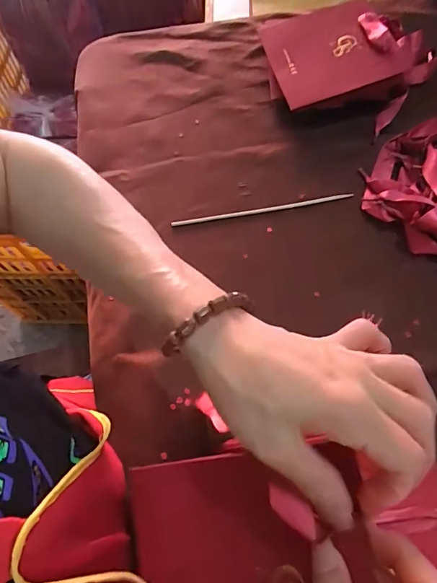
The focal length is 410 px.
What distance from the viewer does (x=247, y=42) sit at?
554mm

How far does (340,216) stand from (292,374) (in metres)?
0.300

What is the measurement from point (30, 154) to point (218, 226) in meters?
0.222

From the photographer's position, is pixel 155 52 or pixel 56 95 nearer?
pixel 155 52

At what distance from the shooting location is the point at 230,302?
0.695 ft

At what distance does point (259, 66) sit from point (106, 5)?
1.471ft

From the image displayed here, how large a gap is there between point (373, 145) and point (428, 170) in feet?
0.236

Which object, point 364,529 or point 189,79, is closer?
point 364,529

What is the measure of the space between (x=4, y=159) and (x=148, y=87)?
1.119ft

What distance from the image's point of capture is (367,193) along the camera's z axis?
17.73 inches

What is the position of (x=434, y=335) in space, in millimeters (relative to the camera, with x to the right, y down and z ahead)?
(205, 41, 386)

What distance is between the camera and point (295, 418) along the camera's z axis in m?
0.180

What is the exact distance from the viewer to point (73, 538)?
208mm

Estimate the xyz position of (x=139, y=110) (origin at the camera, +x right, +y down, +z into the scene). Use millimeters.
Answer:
(-100, -229, 517)

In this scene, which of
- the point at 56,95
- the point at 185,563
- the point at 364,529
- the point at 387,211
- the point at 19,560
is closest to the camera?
the point at 19,560

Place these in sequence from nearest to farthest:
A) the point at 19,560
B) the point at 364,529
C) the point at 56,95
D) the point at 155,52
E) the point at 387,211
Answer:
the point at 19,560 → the point at 364,529 → the point at 387,211 → the point at 155,52 → the point at 56,95

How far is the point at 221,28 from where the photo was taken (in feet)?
1.851

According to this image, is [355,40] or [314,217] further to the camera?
[355,40]

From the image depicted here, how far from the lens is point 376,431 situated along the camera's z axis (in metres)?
0.177

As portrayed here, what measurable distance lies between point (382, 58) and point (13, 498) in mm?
542

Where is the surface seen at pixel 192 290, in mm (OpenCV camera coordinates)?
(-13, -1, 211)

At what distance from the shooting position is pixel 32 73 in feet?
3.007

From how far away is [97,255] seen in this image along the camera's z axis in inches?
9.64
